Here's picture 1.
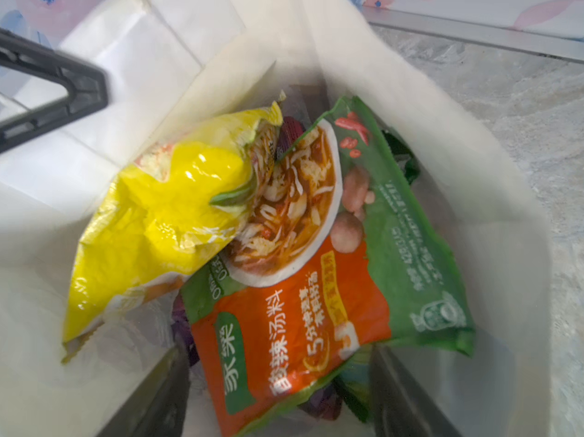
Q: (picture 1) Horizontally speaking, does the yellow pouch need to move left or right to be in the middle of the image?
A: right
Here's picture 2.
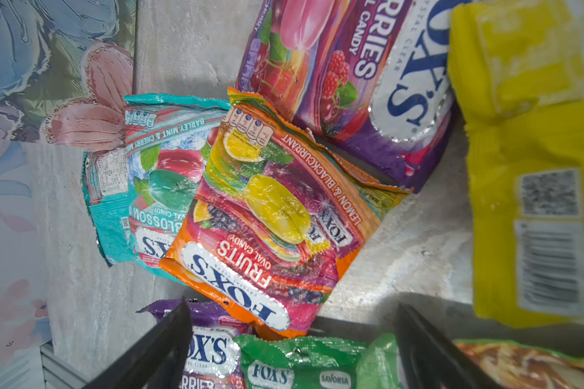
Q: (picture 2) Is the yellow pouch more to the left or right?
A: right
